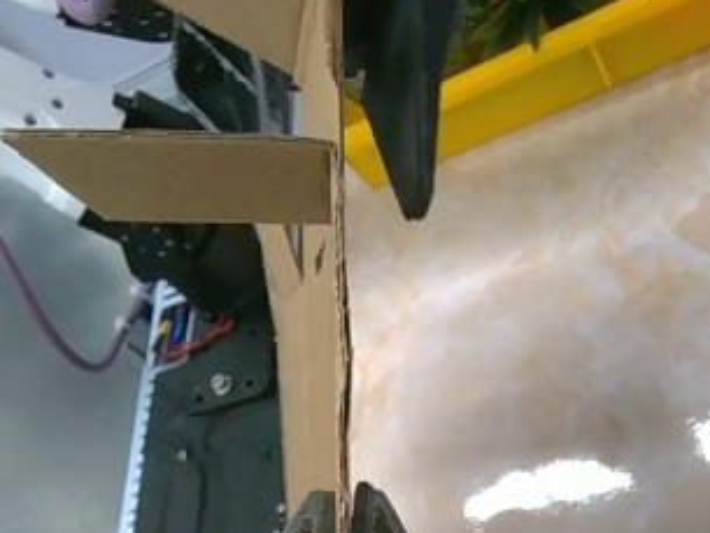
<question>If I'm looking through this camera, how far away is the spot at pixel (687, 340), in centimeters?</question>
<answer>Its depth is about 45.4 centimeters.</answer>
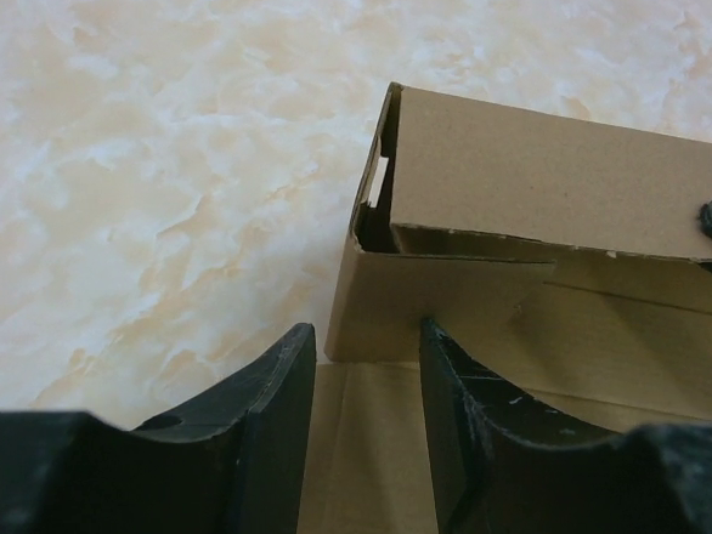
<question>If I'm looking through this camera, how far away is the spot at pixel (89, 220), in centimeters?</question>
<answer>Its depth is about 19.9 centimeters.</answer>
